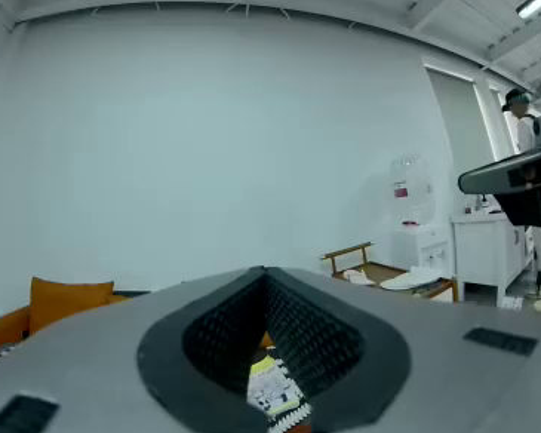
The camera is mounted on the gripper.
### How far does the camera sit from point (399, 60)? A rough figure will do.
1.9 meters

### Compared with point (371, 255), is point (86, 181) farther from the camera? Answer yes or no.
no

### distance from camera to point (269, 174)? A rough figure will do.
1.5 meters

